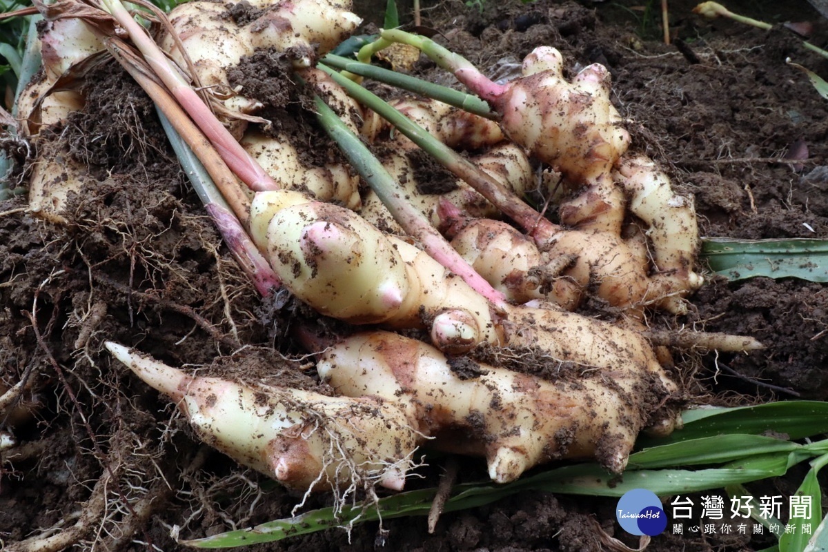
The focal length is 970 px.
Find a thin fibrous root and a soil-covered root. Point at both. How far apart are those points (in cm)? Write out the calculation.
Thin fibrous root: at (704, 341), depth ≈ 43.1 cm
Soil-covered root: at (504, 401), depth ≈ 39.4 cm
Offset in the image plane ≈ 9.5 cm
Depth offset = 43.1 - 39.4 = 3.7 cm
Distance = √(offset in the image plane² + depth offset²) = √(9.5² + 3.7²) = 10.2 cm
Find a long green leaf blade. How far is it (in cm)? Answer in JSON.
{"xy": [489, 495], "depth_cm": 40.1}
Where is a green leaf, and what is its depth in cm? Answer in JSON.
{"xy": [708, 451], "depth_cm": 41.2}
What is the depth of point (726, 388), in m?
0.461
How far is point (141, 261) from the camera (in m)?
0.407
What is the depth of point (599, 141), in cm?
46.6
